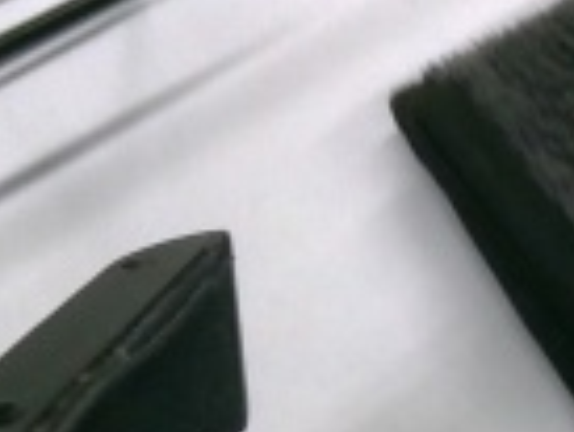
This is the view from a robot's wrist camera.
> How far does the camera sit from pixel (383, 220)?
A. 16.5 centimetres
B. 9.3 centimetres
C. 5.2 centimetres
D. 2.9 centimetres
A. 16.5 centimetres
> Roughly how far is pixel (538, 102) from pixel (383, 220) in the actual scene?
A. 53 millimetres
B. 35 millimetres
B. 35 millimetres
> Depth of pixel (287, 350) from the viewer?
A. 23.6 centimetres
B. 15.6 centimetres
B. 15.6 centimetres
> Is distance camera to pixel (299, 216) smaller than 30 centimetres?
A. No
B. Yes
B. Yes
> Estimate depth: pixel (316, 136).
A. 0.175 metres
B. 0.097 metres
A. 0.175 metres
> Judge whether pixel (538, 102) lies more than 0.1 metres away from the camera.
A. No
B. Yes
B. Yes
